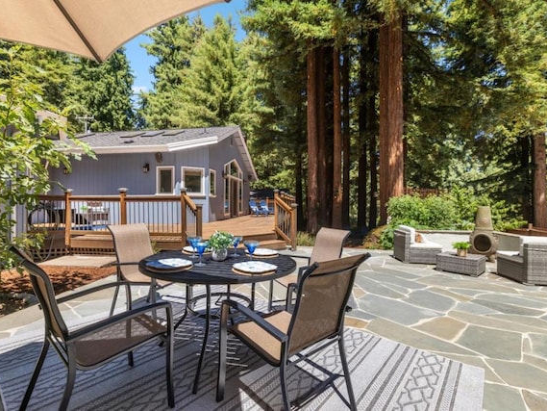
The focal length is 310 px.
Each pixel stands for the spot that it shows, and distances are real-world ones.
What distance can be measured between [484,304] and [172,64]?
27.7m

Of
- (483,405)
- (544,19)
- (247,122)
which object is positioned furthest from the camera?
(247,122)

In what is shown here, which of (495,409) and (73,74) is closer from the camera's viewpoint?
(495,409)

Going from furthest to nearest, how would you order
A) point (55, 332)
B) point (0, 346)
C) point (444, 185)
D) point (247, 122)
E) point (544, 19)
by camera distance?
point (444, 185) > point (247, 122) > point (544, 19) > point (0, 346) > point (55, 332)

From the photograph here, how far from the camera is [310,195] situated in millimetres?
12529

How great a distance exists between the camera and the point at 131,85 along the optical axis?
79.8 ft

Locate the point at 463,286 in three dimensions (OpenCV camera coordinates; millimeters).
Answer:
(3178, 1350, 5210)

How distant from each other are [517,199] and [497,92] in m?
6.62

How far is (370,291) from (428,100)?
34.7 ft

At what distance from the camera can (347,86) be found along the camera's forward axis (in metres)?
14.0

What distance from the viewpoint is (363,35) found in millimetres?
12713

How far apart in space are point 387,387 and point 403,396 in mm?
123

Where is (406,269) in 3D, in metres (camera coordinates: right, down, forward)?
(2.73, 1.31, 6.39)

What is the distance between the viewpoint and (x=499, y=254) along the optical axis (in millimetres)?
6035

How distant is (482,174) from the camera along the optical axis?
3018 centimetres

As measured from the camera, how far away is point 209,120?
20515mm

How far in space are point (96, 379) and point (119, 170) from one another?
30.6 feet

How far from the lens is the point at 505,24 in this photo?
28.9 ft

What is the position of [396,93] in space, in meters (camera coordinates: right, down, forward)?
(3.75, -3.40, 9.44)

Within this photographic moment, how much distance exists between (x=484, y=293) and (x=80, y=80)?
26.5 metres

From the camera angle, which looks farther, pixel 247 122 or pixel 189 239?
pixel 247 122

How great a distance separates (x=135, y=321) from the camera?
2.33m

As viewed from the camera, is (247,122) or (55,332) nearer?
(55,332)
